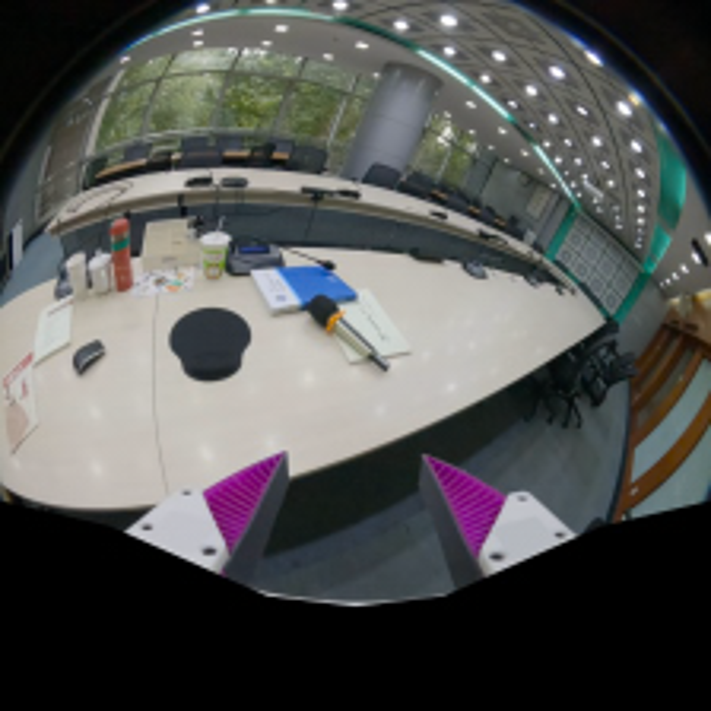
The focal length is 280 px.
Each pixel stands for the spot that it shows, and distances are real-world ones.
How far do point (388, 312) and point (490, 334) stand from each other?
1.619 ft

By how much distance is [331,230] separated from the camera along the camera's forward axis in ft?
8.21

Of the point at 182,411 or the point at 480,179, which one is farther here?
the point at 480,179

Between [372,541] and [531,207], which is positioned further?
[531,207]

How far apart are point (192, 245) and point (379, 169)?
3401 millimetres

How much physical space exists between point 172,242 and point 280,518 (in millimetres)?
1181

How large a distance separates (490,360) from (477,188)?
9.21m

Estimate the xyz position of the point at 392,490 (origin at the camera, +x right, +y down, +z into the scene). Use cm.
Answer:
(18.6, 69.9, 130.5)

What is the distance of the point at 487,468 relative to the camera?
1568 millimetres

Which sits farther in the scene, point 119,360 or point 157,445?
point 119,360

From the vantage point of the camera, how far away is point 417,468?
1.45 meters

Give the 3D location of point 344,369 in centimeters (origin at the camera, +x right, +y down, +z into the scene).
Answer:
(-2.8, 3.7, 68.0)

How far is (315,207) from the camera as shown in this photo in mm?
1919

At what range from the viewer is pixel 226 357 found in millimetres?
575

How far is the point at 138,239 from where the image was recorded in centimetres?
142.5

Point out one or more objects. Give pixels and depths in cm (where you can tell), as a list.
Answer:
- cup (214, 255): 68.9 cm
- mouse (90, 357)
- blue book (309, 287): 83.4 cm
- pale table (318, 398): 59.5 cm

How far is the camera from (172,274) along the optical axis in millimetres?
716

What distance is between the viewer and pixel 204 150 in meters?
1.85
